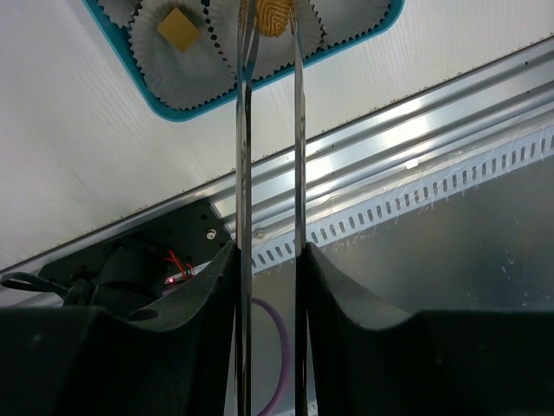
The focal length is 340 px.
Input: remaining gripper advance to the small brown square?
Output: around 6.7in
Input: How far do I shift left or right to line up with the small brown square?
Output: 2.6in to the left
